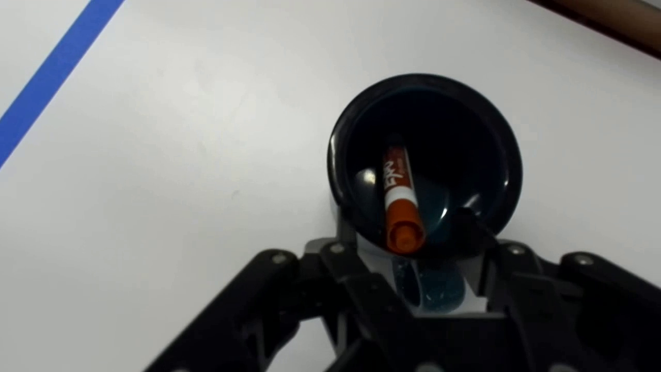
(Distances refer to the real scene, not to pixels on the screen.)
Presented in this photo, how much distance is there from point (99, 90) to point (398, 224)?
267 millimetres

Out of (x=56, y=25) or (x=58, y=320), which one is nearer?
(x=58, y=320)

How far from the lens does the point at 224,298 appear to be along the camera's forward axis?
0.327ft

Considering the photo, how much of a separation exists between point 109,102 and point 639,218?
0.429m

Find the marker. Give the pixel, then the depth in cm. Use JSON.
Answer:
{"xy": [400, 196], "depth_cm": 19.7}

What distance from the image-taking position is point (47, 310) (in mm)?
269

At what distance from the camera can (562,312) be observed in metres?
0.089

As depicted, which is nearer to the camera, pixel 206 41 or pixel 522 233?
pixel 522 233

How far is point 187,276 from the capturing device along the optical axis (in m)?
0.277

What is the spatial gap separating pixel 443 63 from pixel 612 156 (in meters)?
0.157

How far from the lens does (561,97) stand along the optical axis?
0.318 metres

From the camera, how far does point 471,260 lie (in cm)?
14.8

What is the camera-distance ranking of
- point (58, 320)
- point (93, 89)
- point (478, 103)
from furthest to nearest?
point (93, 89) → point (58, 320) → point (478, 103)

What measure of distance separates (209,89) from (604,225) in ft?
1.086

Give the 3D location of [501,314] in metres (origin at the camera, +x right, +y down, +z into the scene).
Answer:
(0.044, 0.033, 0.099)

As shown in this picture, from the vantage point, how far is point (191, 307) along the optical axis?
0.273 m

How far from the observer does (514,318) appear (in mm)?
90

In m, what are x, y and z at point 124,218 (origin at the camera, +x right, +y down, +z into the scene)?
(-0.156, 0.023, 0.284)

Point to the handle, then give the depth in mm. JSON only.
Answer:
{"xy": [444, 289], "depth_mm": 203}
